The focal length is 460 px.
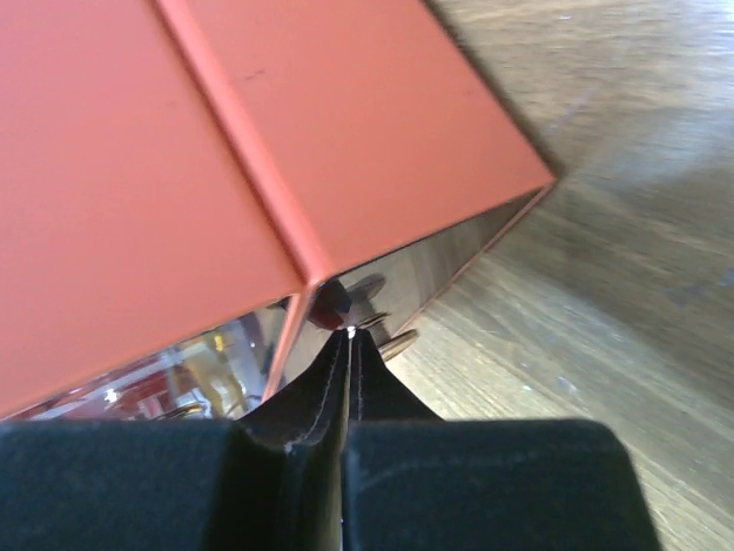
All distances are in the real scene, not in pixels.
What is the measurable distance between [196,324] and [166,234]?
0.71 inches

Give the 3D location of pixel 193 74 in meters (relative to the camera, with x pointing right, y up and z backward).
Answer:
(-0.037, 0.043, -0.099)

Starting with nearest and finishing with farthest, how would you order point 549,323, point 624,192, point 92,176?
point 92,176
point 624,192
point 549,323

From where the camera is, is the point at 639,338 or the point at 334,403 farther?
the point at 639,338

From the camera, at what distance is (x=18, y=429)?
3.4cm

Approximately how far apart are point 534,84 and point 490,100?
0.46 inches

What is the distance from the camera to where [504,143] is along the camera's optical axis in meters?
0.116

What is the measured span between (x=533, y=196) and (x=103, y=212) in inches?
3.97

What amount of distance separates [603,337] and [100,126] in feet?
0.442

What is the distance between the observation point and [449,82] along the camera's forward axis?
11.9 centimetres

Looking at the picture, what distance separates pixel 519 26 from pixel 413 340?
0.488 feet

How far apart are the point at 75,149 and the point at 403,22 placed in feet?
0.285

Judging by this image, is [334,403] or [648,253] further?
[648,253]

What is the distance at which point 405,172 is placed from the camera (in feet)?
0.331

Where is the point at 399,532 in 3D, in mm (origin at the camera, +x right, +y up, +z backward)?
(2, -16, -29)

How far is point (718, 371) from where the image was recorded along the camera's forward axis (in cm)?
10.5

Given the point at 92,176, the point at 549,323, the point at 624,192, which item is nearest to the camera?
the point at 92,176

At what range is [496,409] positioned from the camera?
192mm

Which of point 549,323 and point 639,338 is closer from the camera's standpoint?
point 639,338

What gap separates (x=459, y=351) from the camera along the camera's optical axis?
200 mm

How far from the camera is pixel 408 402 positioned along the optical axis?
3.39 inches

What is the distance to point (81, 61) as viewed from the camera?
9.6 cm

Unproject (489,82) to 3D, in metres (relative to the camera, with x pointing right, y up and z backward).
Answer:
(0.035, 0.055, -0.130)
